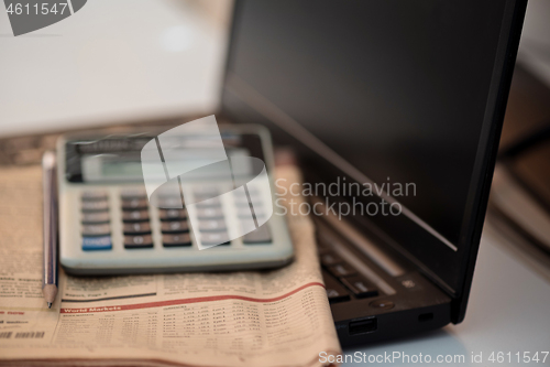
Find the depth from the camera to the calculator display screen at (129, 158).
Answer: About 40 cm
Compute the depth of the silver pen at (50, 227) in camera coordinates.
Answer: About 36 cm
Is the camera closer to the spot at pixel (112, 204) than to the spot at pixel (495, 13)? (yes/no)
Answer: No
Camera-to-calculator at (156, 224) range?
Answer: About 37 cm
